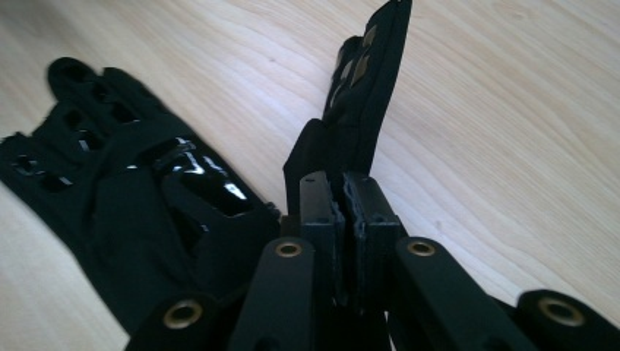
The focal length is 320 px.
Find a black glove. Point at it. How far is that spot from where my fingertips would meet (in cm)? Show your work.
Where the fingertips would meet: pixel (334, 193), depth ≈ 11.2 cm
Black glove: pixel (164, 225), depth ≈ 17.9 cm
Ahead = object depth − fingertip depth = 17.9 − 11.2 = 6.7 cm
Right of the fingertips ≈ -9.1 cm
Down from the fingertips ≈ 2.2 cm
Total distance = √(ahead² + right² + down²) = √(6.7² + (-9.1)² + 2.2²) = 11.5 cm
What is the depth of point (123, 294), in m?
0.170
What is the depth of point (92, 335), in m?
0.170
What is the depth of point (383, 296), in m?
0.078
